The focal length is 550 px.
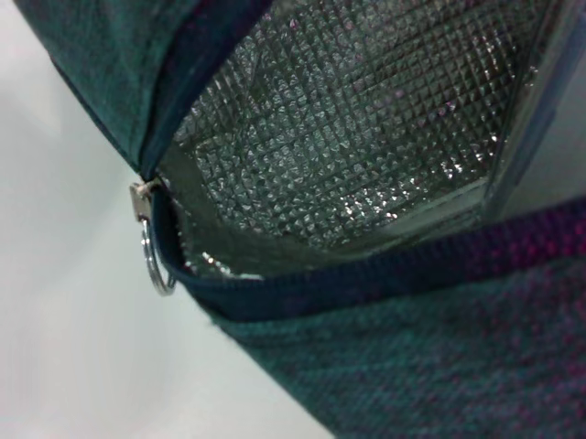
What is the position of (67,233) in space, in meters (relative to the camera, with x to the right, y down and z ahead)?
(-0.092, 0.005, 0.223)

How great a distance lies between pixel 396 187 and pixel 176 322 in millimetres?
104

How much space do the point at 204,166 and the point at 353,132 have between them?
0.065 metres

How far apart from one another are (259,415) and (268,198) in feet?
0.281

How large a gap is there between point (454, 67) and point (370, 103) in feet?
0.126

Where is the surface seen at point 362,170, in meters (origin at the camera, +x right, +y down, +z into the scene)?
(0.026, -0.021, 0.232)

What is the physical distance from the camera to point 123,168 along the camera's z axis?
227mm

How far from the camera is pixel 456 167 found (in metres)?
0.234

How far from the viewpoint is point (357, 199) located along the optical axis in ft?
0.757

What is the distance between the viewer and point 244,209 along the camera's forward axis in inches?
9.09

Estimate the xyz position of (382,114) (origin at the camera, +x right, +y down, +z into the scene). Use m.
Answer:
(0.035, -0.045, 0.233)

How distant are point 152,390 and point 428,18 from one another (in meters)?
0.186

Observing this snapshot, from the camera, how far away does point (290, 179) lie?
233mm

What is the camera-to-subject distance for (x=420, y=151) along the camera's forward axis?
233mm

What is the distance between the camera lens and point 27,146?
23.2 cm

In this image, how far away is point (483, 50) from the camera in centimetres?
23.5

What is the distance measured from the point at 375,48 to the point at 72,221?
143 mm

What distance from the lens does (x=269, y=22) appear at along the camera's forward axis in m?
0.238
